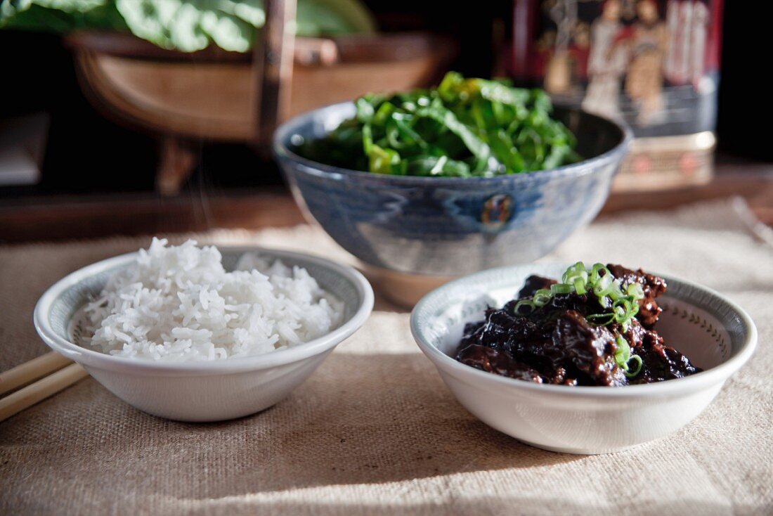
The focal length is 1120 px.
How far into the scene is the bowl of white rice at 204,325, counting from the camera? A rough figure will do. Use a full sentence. By my estimate, the bowl of white rice at 204,325 is 518 mm from the camera.
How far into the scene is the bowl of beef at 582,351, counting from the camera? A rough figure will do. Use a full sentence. The bowl of beef at 582,351 appears at a camera distance of 480 mm.
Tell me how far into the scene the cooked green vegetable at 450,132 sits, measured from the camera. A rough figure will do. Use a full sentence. Along the camera's viewing axis, the cooked green vegetable at 450,132 is 631 mm out.
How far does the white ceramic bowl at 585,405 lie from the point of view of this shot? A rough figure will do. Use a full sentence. The white ceramic bowl at 585,405 appears at a camera distance of 465 mm.
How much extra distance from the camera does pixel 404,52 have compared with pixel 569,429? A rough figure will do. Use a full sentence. Along the depth axis, pixel 404,52 lies beyond pixel 569,429 by 284 mm.
